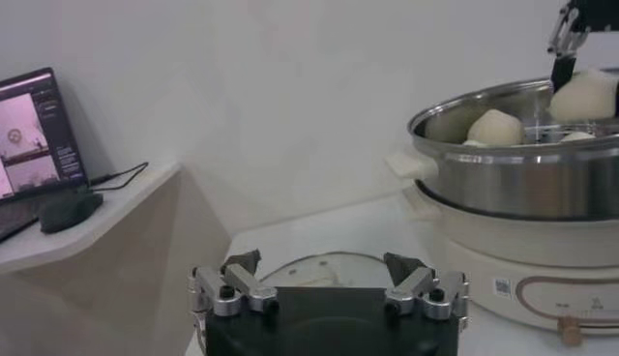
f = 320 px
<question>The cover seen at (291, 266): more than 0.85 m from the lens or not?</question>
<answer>No.</answer>
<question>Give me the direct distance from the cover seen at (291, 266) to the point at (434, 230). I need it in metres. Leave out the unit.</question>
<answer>0.261</answer>
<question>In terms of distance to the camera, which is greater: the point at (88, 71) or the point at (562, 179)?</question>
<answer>point at (88, 71)</answer>
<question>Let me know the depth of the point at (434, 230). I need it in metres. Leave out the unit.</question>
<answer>0.421</answer>
